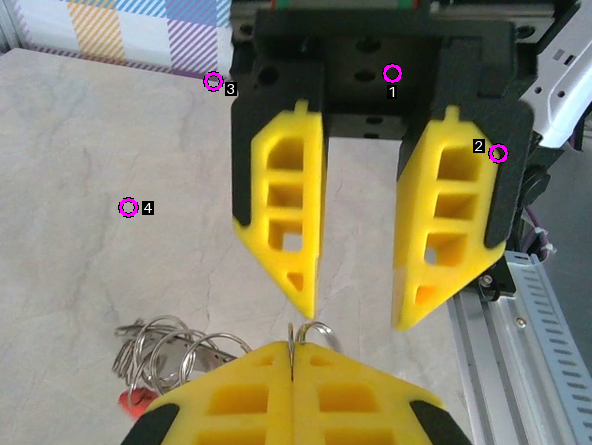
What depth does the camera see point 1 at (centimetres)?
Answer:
Approx. 11.2cm.
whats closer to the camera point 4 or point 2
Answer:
Point 2.
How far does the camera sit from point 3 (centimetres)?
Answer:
Approx. 64.8cm.
